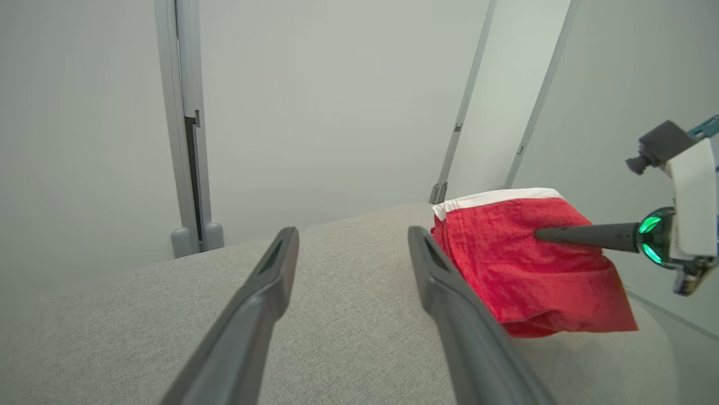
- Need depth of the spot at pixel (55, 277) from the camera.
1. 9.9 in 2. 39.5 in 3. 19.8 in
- 3
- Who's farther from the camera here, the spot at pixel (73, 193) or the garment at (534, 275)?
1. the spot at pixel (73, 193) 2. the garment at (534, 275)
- 1
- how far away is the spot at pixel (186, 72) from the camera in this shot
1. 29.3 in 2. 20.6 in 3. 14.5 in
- 2
